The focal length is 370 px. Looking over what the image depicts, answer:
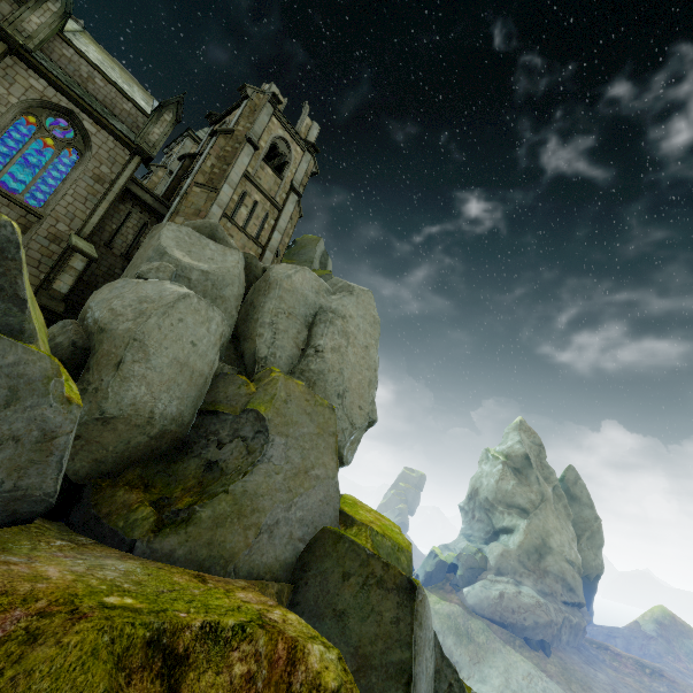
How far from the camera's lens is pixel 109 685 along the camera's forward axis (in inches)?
187

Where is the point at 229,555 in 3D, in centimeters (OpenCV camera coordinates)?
(-305, 545, 974)

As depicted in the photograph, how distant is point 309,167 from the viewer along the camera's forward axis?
29.4m

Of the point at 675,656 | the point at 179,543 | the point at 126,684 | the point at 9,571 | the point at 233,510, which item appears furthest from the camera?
the point at 675,656

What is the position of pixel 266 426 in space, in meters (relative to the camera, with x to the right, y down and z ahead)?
(-2.67, 2.67, 12.38)

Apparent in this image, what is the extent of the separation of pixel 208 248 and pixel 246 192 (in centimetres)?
802

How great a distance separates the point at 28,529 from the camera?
8644mm

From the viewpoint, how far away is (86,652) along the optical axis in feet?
16.2

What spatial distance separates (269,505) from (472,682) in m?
38.0

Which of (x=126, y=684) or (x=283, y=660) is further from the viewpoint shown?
(x=283, y=660)

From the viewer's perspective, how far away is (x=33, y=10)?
56.1 feet

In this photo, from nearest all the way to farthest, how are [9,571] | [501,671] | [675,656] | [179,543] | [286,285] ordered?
[9,571], [179,543], [286,285], [501,671], [675,656]

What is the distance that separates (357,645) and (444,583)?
1734 inches

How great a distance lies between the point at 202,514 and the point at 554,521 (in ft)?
180

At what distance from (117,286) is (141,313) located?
2.51 meters

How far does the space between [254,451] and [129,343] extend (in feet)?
16.4

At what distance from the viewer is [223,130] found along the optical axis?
23.5 m

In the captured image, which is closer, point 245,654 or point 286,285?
point 245,654

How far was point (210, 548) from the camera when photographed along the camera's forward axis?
969 cm

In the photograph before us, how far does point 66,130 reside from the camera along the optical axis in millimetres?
18371

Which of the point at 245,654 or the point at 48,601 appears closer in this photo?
the point at 48,601

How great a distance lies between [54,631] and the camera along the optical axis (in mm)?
5089

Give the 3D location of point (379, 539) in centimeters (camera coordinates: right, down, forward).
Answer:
(113, 645, 1238)
